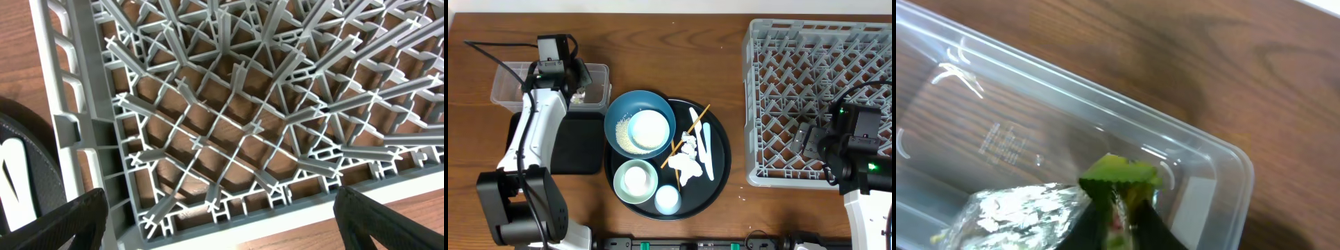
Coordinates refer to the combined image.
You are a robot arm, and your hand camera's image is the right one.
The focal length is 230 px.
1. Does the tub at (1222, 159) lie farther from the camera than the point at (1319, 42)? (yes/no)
No.
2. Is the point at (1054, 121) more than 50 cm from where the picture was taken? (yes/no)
No.
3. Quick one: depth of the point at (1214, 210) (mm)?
169 mm.
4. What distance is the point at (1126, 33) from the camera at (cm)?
28.0 cm.
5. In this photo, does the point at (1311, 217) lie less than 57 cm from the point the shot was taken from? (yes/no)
Yes.
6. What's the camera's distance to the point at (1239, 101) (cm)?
27.3 cm.
